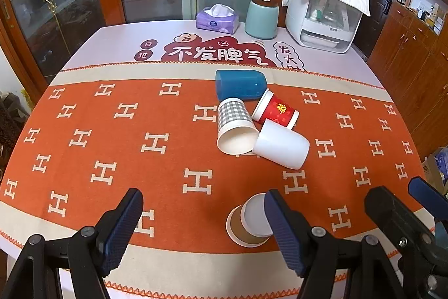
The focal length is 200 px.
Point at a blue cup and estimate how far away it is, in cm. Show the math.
Position in the image: (240, 84)
Opposite edges: (215, 86), (266, 85)
Size in the image = √((266 − 215)² + (86 − 85)²) = 51 px
Actual size ≈ 13.5 cm
Distance = focal length × actual size / size in the image = 200 × 13.5 / 51 = 52.9 cm
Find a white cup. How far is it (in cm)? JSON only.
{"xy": [281, 144], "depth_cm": 39.2}
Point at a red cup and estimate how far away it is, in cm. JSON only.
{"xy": [275, 111], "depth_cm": 42.9}
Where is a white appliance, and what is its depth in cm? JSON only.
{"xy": [323, 17], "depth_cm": 67.3}
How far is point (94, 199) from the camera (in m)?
0.406
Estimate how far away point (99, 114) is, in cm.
55.1
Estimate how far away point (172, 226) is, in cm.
38.9
